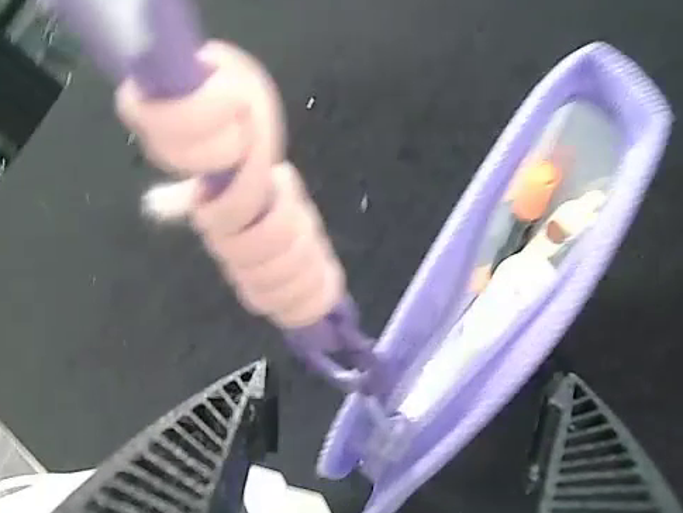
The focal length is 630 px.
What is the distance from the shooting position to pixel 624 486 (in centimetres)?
9.2

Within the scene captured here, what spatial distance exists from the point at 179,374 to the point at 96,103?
0.286 metres

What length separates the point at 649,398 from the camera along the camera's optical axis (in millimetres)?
298

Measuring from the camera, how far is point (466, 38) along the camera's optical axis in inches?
16.57

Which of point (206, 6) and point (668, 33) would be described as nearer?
point (668, 33)

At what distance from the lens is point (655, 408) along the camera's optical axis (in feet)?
0.970

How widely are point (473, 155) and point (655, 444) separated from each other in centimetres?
18.7

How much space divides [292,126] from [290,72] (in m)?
0.049

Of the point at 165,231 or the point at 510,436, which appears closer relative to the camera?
the point at 510,436

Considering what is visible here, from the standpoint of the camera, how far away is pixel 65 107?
1.941 feet

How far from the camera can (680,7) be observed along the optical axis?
36.4 cm

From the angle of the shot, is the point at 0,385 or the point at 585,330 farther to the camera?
the point at 0,385

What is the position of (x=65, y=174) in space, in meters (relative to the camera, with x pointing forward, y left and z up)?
(0.554, 0.239, 0.071)

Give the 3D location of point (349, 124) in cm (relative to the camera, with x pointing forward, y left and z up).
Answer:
(43.7, -0.6, 9.0)

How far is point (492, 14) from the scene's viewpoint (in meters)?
0.419

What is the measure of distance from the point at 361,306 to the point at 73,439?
0.743ft

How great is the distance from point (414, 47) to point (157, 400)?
11.58 inches

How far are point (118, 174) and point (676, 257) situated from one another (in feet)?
1.344

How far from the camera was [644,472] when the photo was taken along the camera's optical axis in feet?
0.312

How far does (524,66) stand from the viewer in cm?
39.4

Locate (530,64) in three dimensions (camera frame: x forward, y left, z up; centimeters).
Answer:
(39.3, -11.5, 11.7)
